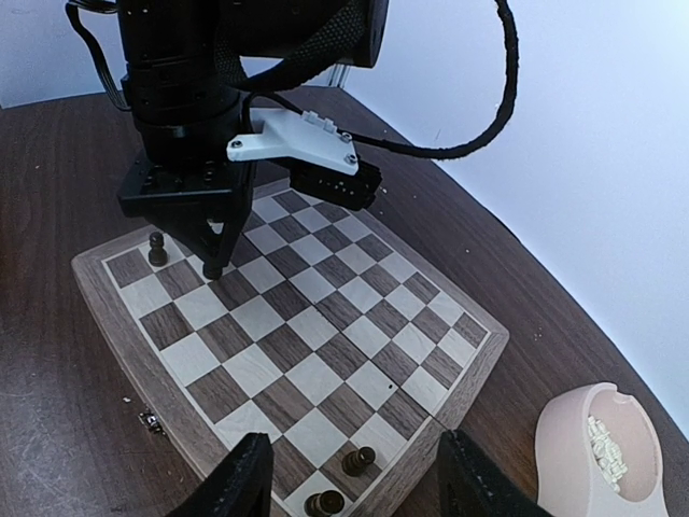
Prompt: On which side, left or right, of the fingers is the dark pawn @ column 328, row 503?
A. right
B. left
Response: B.

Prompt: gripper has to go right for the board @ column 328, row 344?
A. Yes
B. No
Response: B.

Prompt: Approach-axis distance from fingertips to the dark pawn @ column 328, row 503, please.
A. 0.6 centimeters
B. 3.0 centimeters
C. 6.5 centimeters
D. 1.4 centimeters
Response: B.

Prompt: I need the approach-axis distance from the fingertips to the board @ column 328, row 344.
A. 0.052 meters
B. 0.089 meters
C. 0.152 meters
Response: C.

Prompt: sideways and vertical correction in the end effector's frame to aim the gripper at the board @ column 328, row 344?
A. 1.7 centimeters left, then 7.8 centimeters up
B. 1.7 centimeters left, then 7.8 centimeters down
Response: B.

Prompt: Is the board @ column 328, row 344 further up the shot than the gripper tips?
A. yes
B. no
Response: A.

